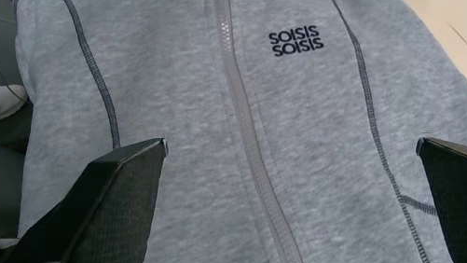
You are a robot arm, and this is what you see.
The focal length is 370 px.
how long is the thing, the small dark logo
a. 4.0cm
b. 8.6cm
a.
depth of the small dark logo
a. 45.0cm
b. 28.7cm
b.
